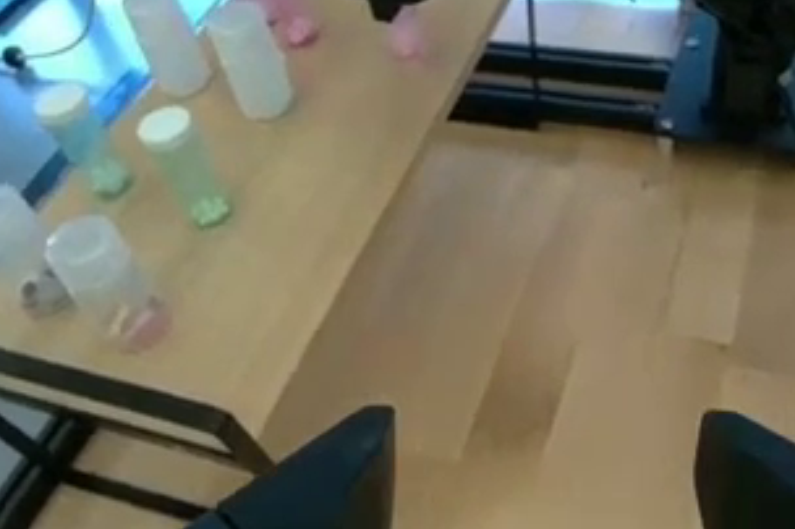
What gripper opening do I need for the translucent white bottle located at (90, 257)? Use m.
0.032 m.
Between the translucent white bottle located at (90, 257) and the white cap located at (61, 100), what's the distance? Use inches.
4.7 in.
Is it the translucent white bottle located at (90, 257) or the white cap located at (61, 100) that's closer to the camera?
The translucent white bottle.
